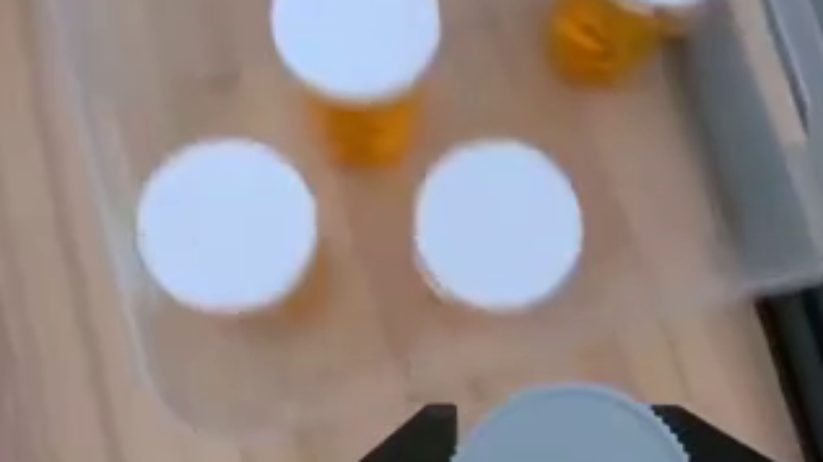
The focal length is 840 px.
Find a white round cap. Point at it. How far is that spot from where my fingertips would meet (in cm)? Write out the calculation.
Where the fingertips would meet: at (568, 437), depth ≈ 10.9 cm
White round cap: at (497, 211), depth ≈ 22.2 cm
Ahead = object depth − fingertip depth = 22.2 − 10.9 = 11.3 cm
Right of the fingertips ≈ -0.8 cm
Down from the fingertips ≈ -4.0 cm
Distance = √(ahead² + right² + down²) = √(11.3² + (-0.8)² + (-4.0)²) = 12.0 cm
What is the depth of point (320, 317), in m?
0.282
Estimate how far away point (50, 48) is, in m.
0.283
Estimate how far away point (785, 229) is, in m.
0.261
